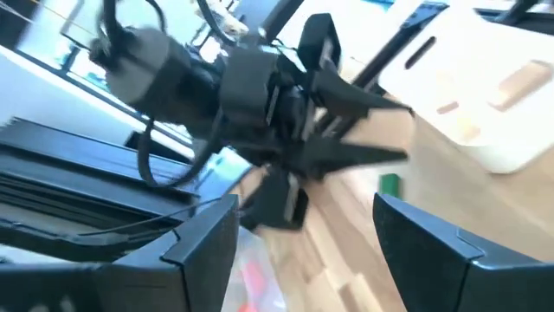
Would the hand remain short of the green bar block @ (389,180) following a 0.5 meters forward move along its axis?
No
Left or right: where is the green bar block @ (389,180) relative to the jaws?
From the hand's current position, the green bar block @ (389,180) is to the right.
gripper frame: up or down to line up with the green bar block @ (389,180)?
For pointing at the green bar block @ (389,180), the required vertical shift in the tool frame is down.
